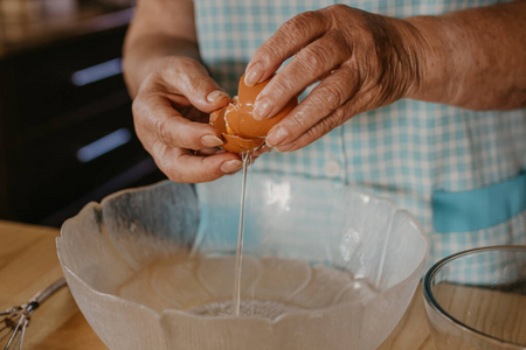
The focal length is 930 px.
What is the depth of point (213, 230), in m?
0.678
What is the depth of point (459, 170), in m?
0.705
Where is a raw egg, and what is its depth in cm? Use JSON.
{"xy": [244, 120], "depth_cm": 53.9}
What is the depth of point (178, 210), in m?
0.660
